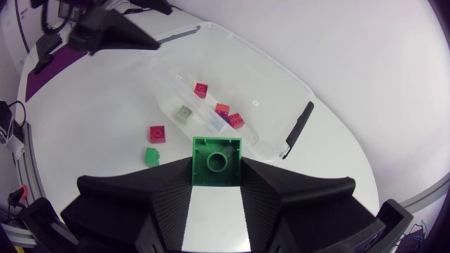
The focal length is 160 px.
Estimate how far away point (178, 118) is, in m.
0.36
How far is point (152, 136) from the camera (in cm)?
31.2
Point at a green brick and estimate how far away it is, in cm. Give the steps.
Location: (216, 151)
Edges: (216, 186), (217, 138)
Apparent size = sqrt((217 - 216)^2 + (186 - 138)^2) = 48 px
True size ≈ 3.0 cm
Depth = focal length * true size / apparent size = 160 * 3.0 / 48 = 10.0 cm
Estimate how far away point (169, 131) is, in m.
0.34
